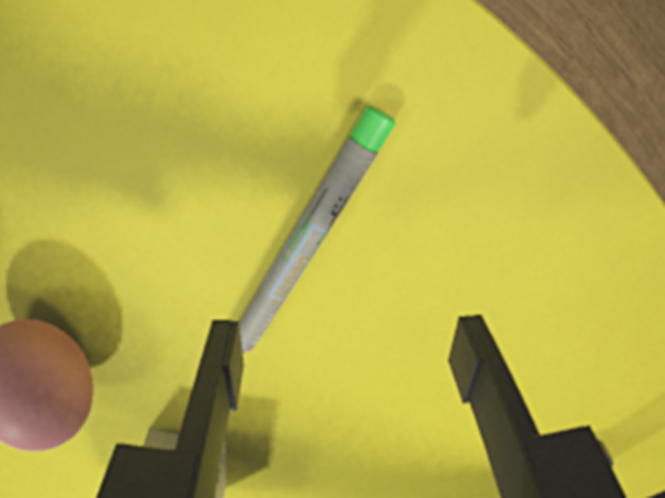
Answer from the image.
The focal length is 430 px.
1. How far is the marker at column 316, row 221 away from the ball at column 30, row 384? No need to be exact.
about 0.14 m
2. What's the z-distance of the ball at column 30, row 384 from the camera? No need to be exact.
about 0.14 m
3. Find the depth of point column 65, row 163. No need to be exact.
about 0.15 m
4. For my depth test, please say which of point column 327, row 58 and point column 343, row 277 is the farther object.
point column 343, row 277
